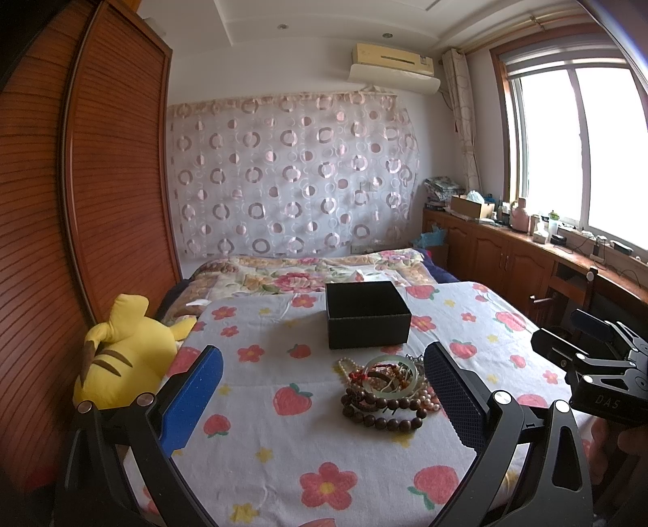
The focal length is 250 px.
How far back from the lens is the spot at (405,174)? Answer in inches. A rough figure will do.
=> Close to 84in.
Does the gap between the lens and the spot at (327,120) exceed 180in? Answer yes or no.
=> no
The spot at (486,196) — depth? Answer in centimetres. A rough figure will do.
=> About 180cm.
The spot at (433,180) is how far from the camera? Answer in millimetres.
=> Roughly 2164mm.
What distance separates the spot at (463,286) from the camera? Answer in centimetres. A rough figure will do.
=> The camera is 56cm from the spot at (463,286).
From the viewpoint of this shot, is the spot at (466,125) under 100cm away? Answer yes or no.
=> no
